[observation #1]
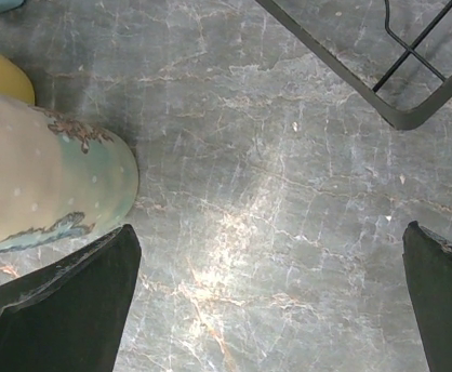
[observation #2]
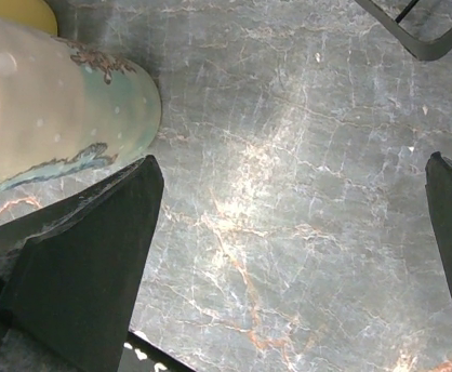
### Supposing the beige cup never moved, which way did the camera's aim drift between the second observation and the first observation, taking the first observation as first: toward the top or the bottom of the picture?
The bottom

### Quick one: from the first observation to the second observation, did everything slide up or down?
Up

